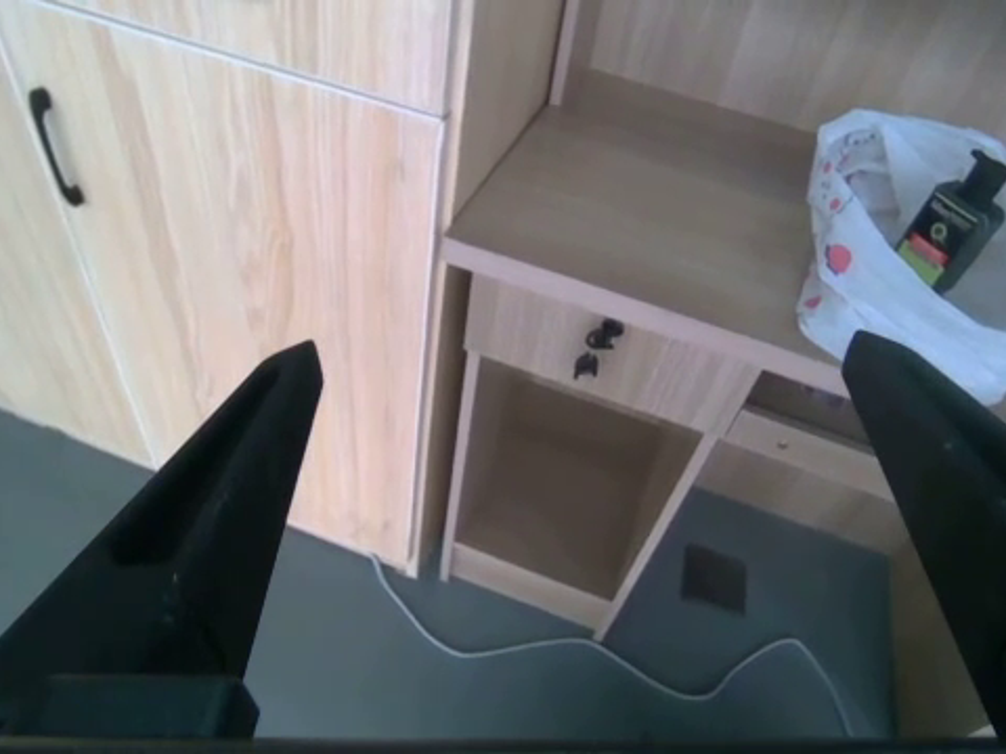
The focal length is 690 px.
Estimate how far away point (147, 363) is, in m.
0.804
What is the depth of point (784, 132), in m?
0.785
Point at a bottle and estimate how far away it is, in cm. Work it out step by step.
Position in the image: (960, 218)
Opposite edges: (931, 197), (986, 239)
Apparent span = sqrt((986 - 931)^2 + (239 - 197)^2) = 69 px
Real span: about 5.6 cm
Depth = focal length * real span / apparent span = 690 * 5.6 / 69 = 56.0 cm
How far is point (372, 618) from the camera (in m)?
0.955
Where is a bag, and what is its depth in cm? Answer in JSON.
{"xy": [988, 331], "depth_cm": 46.8}
